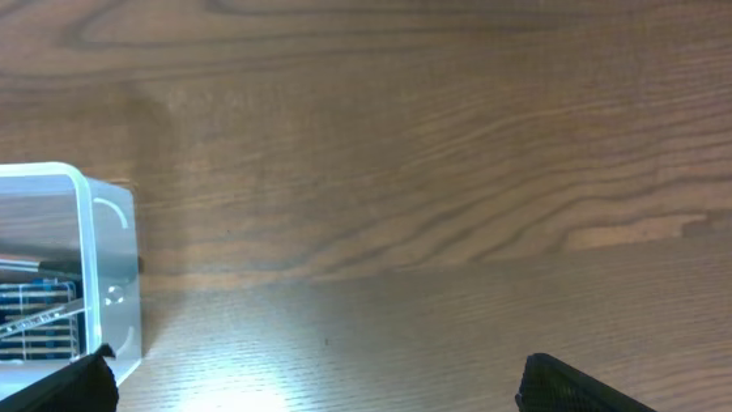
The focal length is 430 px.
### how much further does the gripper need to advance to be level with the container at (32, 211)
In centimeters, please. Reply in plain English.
About 29 cm.

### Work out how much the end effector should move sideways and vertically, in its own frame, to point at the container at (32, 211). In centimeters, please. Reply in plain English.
The gripper should go 26 cm to the left and 7 cm down.

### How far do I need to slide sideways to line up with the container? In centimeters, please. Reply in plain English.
Around 26 cm to the left.

